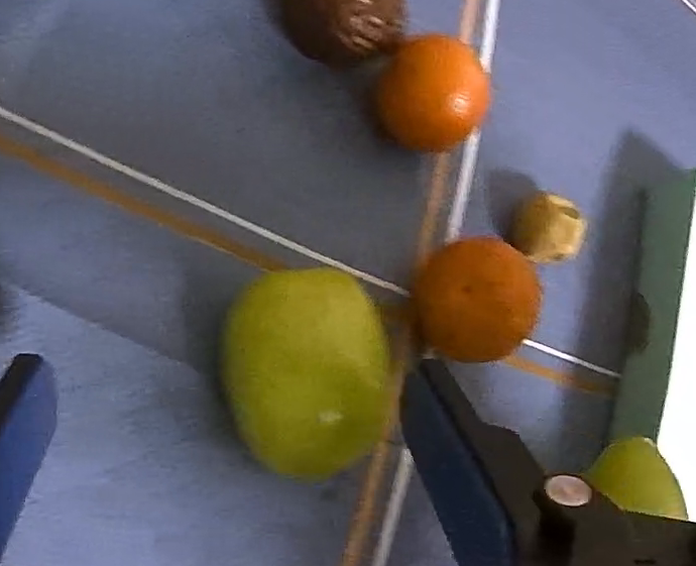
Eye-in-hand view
Question: Give me the depth of the point at (167, 70). Reply in plain English.
Answer: From the viewpoint of this photo, the point at (167, 70) is 15.8 cm away.

Question: Report the depth value at the point at (161, 275). Reply in plain English.
Answer: The point at (161, 275) appears at a camera distance of 15.1 cm.

Question: is the point at (650, 299) closer than 10 cm to the camera
(yes/no)
Answer: No

Question: Quick one: depth of the point at (354, 86)? Reply in plain English.
Answer: From the lens, the point at (354, 86) is about 18.5 cm away.

Question: I want to know how far the point at (362, 116) is from the camera. Reply in plain English.
Answer: The point at (362, 116) has a depth from the camera of 18.5 cm.

Question: What distance is the point at (229, 80) from the camera at? Reply in plain English.
Answer: As far as I can tell, the point at (229, 80) is 16.6 cm from the camera.

Question: How far into the scene is the point at (449, 81), counting from the camera? Reply in plain English.
Answer: The point at (449, 81) lies at roughly 16.7 cm from the camera.

